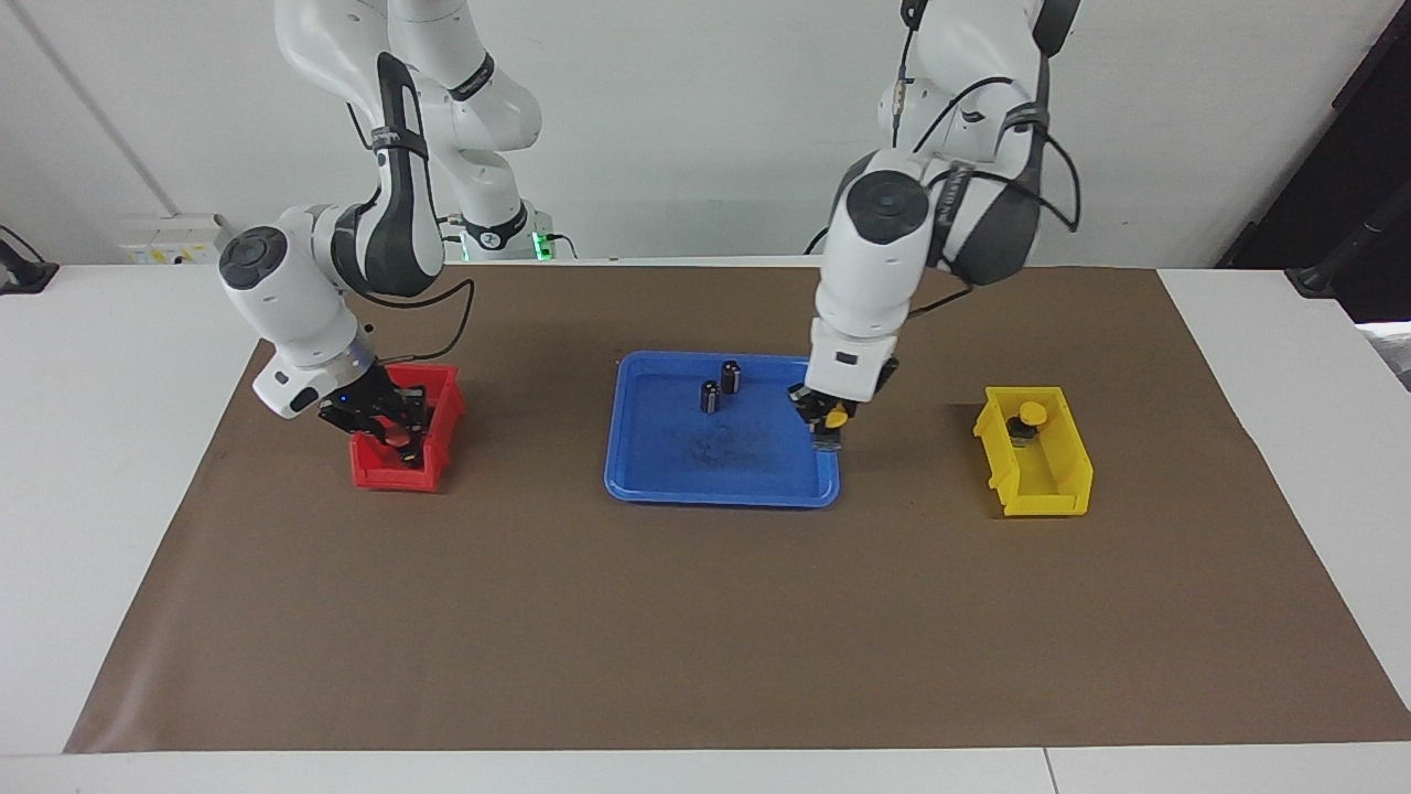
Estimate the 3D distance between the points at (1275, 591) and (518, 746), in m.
1.001
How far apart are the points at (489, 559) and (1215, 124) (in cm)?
204.8
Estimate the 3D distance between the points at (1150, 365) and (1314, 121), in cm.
123.8
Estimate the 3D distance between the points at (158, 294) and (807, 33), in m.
1.391
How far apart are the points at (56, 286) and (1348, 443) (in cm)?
216.4
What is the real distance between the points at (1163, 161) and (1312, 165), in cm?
39.5
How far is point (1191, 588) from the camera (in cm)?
90.8
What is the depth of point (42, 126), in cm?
165.5
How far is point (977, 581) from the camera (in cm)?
90.3
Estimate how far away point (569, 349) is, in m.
1.128
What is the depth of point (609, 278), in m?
1.219
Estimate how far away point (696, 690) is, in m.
0.822
